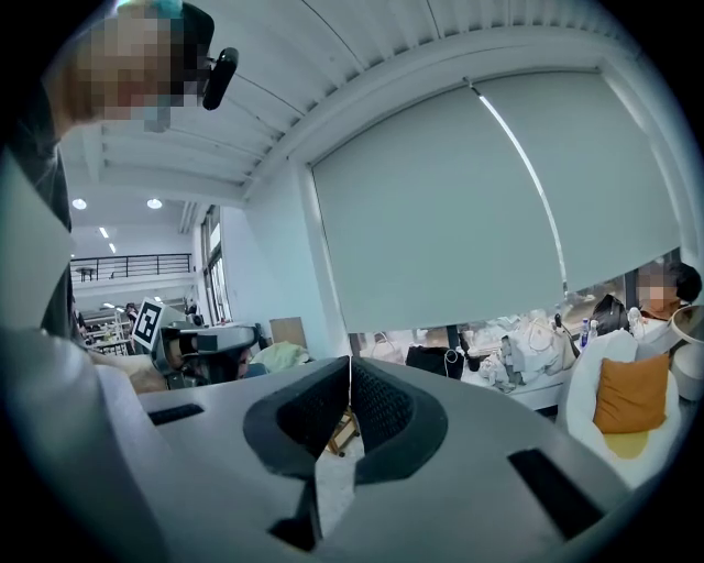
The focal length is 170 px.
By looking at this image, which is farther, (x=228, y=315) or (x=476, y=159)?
(x=228, y=315)

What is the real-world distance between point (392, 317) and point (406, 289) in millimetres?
246

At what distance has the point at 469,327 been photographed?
1.260 meters

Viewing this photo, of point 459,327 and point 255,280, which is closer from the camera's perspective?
point 459,327

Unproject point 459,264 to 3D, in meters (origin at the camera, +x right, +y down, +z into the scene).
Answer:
(0.688, -0.091, 0.962)

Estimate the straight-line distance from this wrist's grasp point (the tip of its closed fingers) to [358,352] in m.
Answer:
1.571

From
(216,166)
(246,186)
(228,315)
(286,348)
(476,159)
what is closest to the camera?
(476,159)

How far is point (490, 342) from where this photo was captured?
42.12 inches

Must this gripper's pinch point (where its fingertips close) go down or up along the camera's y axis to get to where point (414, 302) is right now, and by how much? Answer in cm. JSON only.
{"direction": "down", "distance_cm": 12.3}

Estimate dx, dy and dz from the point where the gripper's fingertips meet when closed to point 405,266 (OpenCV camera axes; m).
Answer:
(0.384, -0.138, 1.048)

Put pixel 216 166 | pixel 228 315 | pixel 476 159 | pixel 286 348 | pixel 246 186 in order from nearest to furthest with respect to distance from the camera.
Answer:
pixel 476 159 → pixel 286 348 → pixel 216 166 → pixel 246 186 → pixel 228 315

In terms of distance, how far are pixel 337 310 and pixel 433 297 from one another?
0.811 metres

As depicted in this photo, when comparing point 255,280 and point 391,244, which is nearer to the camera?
point 391,244

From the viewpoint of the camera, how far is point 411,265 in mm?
1129

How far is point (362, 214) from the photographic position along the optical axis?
1.291 metres

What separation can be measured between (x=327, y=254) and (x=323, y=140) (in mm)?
1111

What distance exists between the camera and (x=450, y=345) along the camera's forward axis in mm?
1036

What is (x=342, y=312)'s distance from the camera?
1.483 metres

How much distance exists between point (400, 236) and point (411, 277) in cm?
30.3

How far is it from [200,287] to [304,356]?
558.6 centimetres

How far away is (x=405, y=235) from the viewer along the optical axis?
1132 mm

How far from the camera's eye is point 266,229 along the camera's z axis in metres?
1.697

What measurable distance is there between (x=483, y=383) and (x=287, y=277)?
1.776m

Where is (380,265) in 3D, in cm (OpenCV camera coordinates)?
(20.9, -10.0, 125.4)

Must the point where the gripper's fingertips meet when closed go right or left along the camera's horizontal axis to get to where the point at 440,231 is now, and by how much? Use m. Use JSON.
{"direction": "right", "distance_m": 0.590}

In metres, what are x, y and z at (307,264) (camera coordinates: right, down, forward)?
(-0.388, -0.121, 1.385)

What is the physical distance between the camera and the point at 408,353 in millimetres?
989
